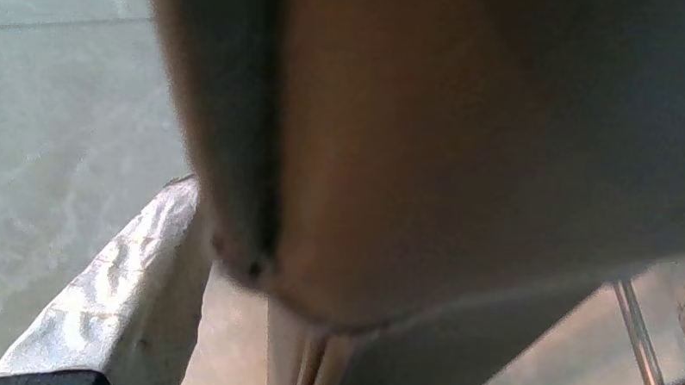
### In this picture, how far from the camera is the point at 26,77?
687 millimetres.

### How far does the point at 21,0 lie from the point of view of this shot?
747 millimetres.

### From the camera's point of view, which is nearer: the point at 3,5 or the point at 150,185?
The point at 150,185.

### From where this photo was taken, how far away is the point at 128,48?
734 millimetres.

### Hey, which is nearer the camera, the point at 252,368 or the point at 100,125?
The point at 252,368.

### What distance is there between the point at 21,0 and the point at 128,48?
152 millimetres.

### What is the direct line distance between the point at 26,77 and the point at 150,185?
208 millimetres.

